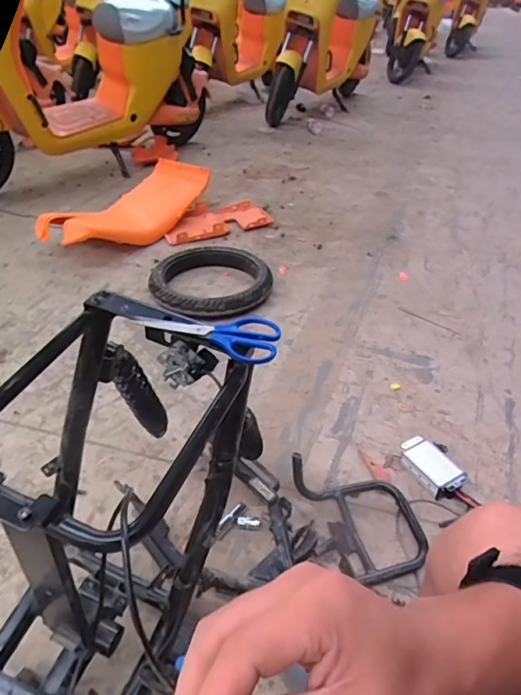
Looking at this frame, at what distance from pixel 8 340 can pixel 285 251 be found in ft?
3.00

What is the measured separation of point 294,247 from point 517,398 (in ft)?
2.92

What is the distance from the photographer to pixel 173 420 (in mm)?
1036

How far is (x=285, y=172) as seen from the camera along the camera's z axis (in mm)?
2304

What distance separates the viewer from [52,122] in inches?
80.11

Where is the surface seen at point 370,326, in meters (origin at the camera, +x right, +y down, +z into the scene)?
(0.301, -0.059, 1.310)

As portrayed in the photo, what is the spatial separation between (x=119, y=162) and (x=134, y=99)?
0.29m

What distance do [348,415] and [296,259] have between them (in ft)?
2.43

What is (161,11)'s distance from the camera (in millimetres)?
2034

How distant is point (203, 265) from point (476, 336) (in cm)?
85.4

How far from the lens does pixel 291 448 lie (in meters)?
0.97

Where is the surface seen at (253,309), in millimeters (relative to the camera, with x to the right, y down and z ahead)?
(-19, -106, 1338)

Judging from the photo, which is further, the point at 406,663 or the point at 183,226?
the point at 183,226

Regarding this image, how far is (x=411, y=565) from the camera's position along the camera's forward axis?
76.9cm

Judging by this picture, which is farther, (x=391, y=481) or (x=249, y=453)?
(x=391, y=481)

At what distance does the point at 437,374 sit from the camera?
3.799 ft

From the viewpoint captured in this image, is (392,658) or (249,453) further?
(249,453)

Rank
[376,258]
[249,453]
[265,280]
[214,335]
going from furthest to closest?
[376,258] > [265,280] > [249,453] > [214,335]

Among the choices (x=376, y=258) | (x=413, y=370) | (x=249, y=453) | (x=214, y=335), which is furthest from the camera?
(x=376, y=258)

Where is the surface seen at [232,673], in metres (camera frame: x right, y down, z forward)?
(-0.010, 0.120, 0.175)

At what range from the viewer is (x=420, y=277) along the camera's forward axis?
1537 millimetres

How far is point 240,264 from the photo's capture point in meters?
1.52

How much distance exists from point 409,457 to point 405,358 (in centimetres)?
34.6
